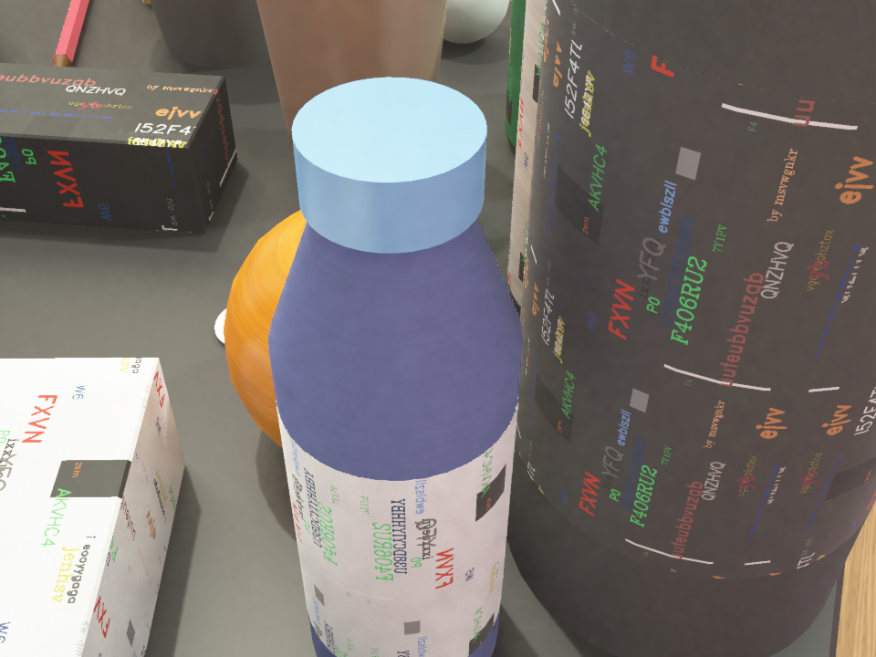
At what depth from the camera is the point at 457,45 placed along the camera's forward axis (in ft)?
1.553

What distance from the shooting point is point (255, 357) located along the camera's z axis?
0.252 meters

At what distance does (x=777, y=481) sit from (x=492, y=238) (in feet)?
0.620

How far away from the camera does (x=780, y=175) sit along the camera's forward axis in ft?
0.490

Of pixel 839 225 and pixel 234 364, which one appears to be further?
pixel 234 364

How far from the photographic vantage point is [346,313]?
163 mm

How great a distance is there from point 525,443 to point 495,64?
0.268 m

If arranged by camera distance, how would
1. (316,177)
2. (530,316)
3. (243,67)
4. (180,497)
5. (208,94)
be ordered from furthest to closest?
(243,67) → (208,94) → (180,497) → (530,316) → (316,177)

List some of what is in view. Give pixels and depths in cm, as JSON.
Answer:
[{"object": "bottle", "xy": [396, 375], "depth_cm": 16.6}]

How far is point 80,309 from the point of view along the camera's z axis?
1.111 ft

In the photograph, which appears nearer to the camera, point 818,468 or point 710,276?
point 710,276

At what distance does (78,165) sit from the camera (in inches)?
13.89

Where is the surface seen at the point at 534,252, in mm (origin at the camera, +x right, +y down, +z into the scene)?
(19, -15, 204)

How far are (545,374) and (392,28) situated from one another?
162mm

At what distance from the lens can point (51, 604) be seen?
0.208 m

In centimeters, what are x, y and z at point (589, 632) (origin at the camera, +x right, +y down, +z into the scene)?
(3.7, 7.4, 24.8)

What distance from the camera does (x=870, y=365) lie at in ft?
0.577

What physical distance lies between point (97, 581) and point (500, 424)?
0.094m
